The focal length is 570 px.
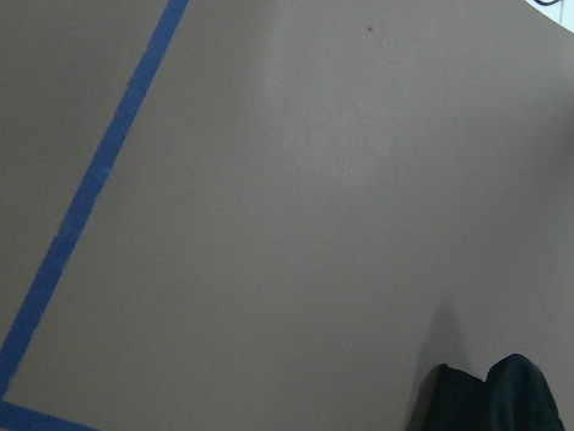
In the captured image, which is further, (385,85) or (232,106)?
(385,85)

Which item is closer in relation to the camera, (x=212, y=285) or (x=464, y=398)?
(x=212, y=285)

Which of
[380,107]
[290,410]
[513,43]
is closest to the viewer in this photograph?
[290,410]

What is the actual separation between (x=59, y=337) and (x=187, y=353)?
2.36 inches

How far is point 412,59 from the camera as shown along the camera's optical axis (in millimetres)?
393

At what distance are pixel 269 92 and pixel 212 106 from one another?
0.125ft

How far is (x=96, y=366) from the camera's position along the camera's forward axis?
260 millimetres

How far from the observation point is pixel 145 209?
0.284m

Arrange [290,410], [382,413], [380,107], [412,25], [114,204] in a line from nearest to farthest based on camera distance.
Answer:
1. [114,204]
2. [290,410]
3. [382,413]
4. [380,107]
5. [412,25]

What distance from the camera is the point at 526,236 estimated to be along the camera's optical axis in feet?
1.345

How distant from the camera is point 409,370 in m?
0.341

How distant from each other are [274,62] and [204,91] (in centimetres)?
5.2

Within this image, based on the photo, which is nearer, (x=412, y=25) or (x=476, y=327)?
(x=476, y=327)

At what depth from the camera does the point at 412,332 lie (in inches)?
13.67

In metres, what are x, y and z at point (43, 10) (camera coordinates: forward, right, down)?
(0.279, -0.122, -0.103)

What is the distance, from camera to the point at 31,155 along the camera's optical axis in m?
0.263

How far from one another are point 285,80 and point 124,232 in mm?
134

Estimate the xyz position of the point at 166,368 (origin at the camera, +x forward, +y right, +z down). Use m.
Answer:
(0.274, -0.058, 0.073)

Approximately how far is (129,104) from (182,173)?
0.044 metres

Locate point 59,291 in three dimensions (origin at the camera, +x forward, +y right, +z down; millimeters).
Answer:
(258, -103, 34)

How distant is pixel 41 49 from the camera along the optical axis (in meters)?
0.275

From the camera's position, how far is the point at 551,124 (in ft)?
1.472

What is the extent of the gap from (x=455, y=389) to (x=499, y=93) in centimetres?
22.1
